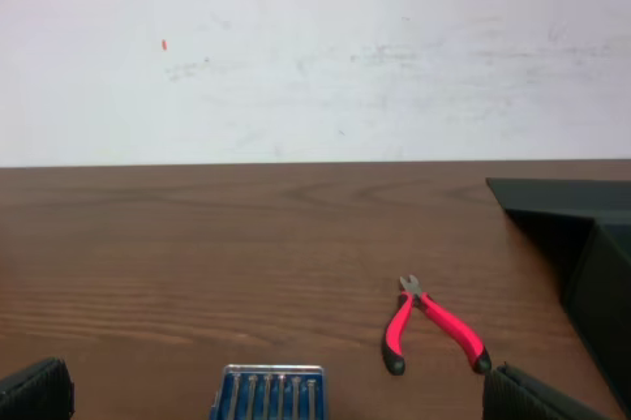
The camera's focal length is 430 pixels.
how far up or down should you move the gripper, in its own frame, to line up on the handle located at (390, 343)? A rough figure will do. Down 13 cm.
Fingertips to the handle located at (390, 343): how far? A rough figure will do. Roughly 23 cm.
